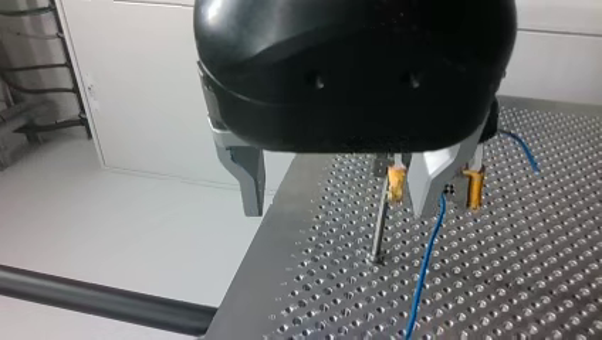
Give the depth of the post at x=379, y=227 relative to the camera. (in cm) Number only.
Answer:
42.7
Give the depth of the point at x=544, y=36 relative to the camera. (in cm) Number only.
Answer:
117.9
Give the depth of the point at x=428, y=318 relative to the camera. (in cm) Number only.
Answer:
38.8
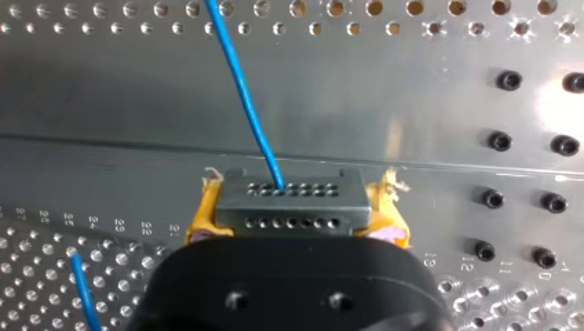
Give the depth of the point at x=558, y=306 relative to the camera. (in cm) Number only.
Answer:
22.5
Give the depth of the connector at x=289, y=202 relative to the camera. (in cm) Number only.
Answer:
11.4
Give the depth of the point at x=83, y=33 relative to the camera. (in cm) Number only.
Answer:
25.2
